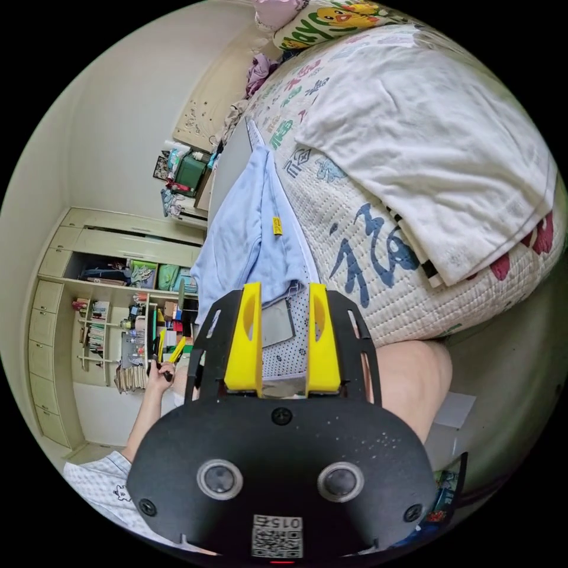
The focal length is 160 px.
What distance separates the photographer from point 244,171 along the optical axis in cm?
42.7

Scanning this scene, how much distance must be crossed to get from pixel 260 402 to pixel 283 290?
22.2 cm

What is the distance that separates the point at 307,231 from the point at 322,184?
8.7 centimetres

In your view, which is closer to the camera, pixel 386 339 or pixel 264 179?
pixel 386 339

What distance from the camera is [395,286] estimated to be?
0.16m

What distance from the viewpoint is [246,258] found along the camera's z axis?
0.35 metres

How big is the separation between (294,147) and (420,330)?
17.87 inches

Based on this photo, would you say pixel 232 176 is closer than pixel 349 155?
No

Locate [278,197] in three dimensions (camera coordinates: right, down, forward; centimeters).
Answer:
(-1.0, -19.4, 32.4)

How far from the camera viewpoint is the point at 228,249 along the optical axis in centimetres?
44.6

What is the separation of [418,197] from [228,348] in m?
0.22

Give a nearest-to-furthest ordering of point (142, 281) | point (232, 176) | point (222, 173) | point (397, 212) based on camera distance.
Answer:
1. point (397, 212)
2. point (232, 176)
3. point (222, 173)
4. point (142, 281)

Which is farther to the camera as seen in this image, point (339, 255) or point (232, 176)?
point (232, 176)

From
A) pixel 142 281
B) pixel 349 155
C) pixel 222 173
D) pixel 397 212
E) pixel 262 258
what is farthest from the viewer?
pixel 142 281

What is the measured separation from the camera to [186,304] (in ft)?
7.41

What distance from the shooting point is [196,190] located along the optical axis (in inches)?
80.35

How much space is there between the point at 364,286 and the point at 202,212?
2709mm

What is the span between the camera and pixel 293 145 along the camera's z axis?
328 millimetres

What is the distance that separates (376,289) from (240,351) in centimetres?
16.5

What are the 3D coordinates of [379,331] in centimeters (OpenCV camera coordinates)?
(11.6, 5.1, 17.7)

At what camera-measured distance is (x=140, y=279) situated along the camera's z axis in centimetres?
209.3

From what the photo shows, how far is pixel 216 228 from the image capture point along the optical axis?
20.91 inches

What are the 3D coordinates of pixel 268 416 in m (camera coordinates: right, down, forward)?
(-0.005, 0.041, 0.044)
